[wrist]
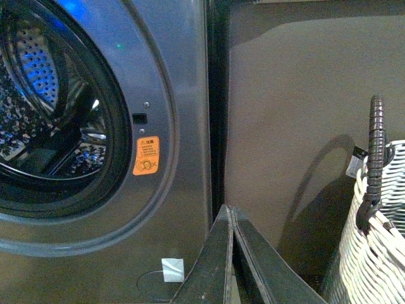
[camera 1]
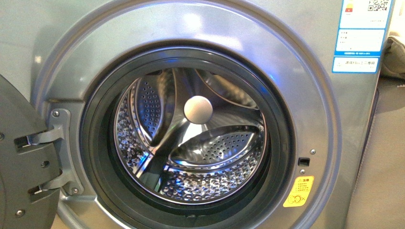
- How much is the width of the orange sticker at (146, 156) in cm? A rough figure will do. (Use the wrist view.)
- About 3 cm, judging by the image.
